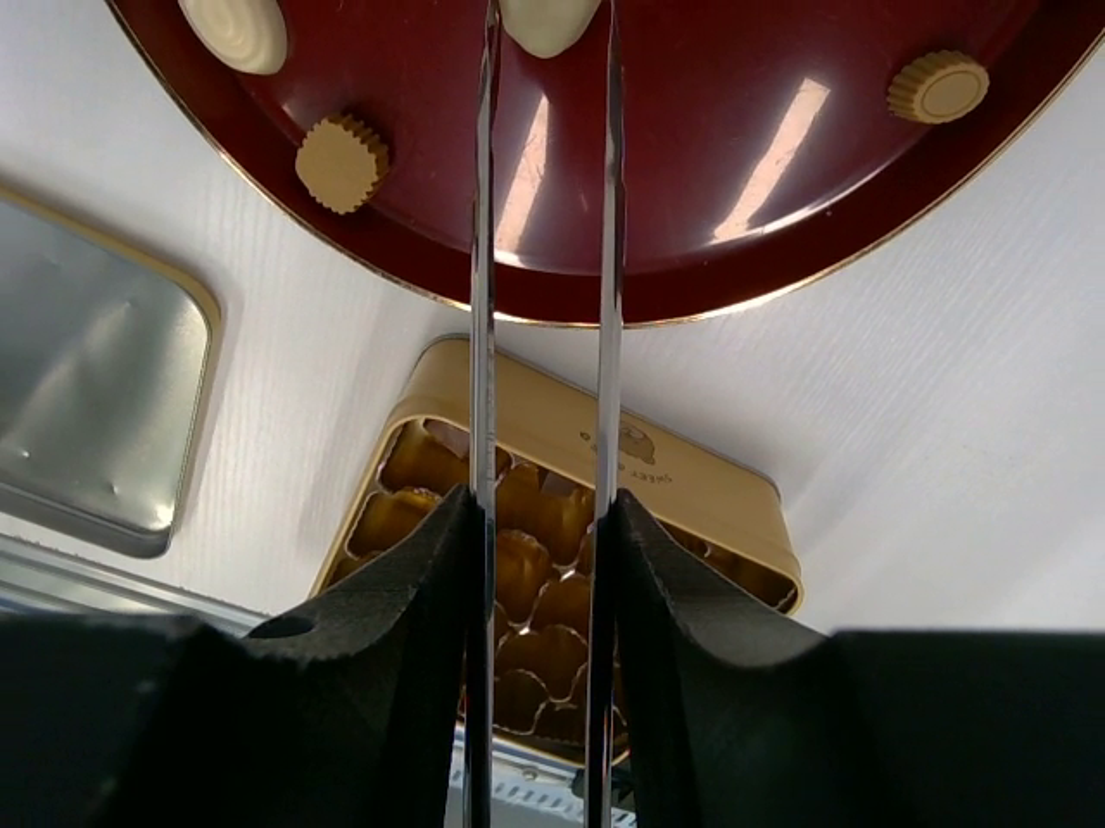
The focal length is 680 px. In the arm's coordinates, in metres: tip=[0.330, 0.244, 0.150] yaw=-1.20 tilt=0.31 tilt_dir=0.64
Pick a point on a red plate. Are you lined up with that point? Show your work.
Red plate: at (772, 168)
Where the gripper would land: (576, 287)
Offset right in the picture ≈ 0.066 m
Offset up in the picture ≈ 0.043 m
Picture right, in the arm's axes = (cos(yaw), sin(yaw)) = (cos(-1.20), sin(-1.20)) = (0.362, -0.932)
Picture up, in the arm's axes = (-sin(yaw), cos(yaw)) = (0.932, 0.362)
Move = offset right × picture right + offset up × picture up = 0.066 × (0.362, -0.932) + 0.043 × (0.932, 0.362) = (0.064, -0.046) m
Goal = tip + move = (0.330, 0.244) + (0.064, -0.046) = (0.394, 0.198) m
Length of the move = √(0.064² + (-0.046)²) = 0.079 m
Lined up (within 0.02 m)? 0.079 ≥ 0.02, so no
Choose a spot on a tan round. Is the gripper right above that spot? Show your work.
Tan round: at (342, 156)
Where the gripper would land: (576, 287)
Offset right in the picture ≈ -0.077 m
Offset up in the picture ≈ 0.048 m
Picture right, in the arm's axes = (cos(yaw), sin(yaw)) = (cos(-1.20), sin(-1.20)) = (0.362, -0.932)
Picture up, in the arm's axes = (-sin(yaw), cos(yaw)) = (0.932, 0.362)
Move = offset right × picture right + offset up × picture up = -0.077 × (0.362, -0.932) + 0.048 × (0.932, 0.362) = (0.017, 0.089) m
Goal = tip + move = (0.330, 0.244) + (0.017, 0.089) = (0.347, 0.333) m
Length of the move = √(0.017² + 0.089²) = 0.091 m
Lined up (within 0.02 m)? 0.091 ≥ 0.02, so no
